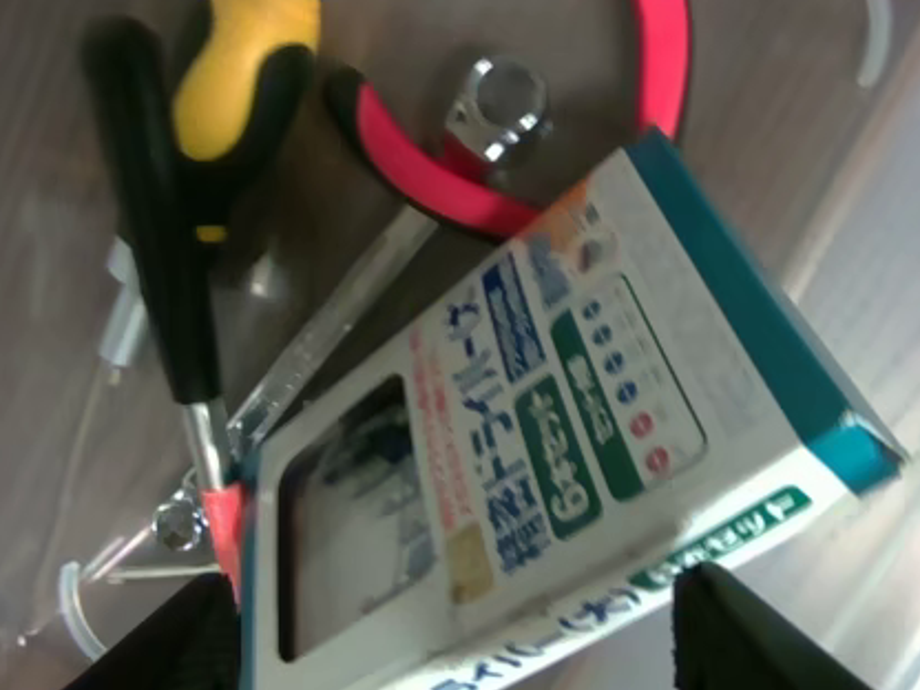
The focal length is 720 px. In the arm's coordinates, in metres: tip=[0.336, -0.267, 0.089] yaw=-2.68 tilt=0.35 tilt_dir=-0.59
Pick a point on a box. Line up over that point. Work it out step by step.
Box: pixel (604, 425)
Spot straight below the gripper: (505, 528)
Error right in the picture ~ 0.016 m
Error up in the picture ~ 0.017 m
Picture right, in the arm's axes = (cos(yaw), sin(yaw)) = (cos(-2.68), sin(-2.68)) = (-0.895, -0.445)
Picture up, in the arm's axes = (-sin(yaw), cos(yaw)) = (0.445, -0.895)
Move = error right * picture right + error up * picture up = 0.016 * (-0.895, -0.445) + 0.017 * (0.445, -0.895) = (-0.007, -0.022) m
Target = tip + move = (0.336, -0.267) + (-0.007, -0.022) = (0.329, -0.289) m
Length of the move = sqrt((-0.007)**2 + (-0.022)**2) = 0.023 m
Already lined up (within 0.02 m)? 0.023 >= 0.02, so no
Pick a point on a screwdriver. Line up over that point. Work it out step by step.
Screwdriver: pixel (186, 149)
Spot straight below the gripper: (505, 528)
Error right in the picture ~ -0.079 m
Error up in the picture ~ 0.066 m
Picture right, in the arm's axes = (cos(yaw), sin(yaw)) = (cos(-2.68), sin(-2.68)) = (-0.895, -0.445)
Picture up, in the arm's axes = (-sin(yaw), cos(yaw)) = (0.445, -0.895)
Move = error right * picture right + error up * picture up = -0.079 * (-0.895, -0.445) + 0.066 * (0.445, -0.895) = (0.100, -0.024) m
Target = tip + move = (0.336, -0.267) + (0.100, -0.024) = (0.436, -0.291) m
Length of the move = sqrt(0.100**2 + (-0.024)**2) = 0.103 m
Already lined up (within 0.02 m)? 0.103 >= 0.02, so no
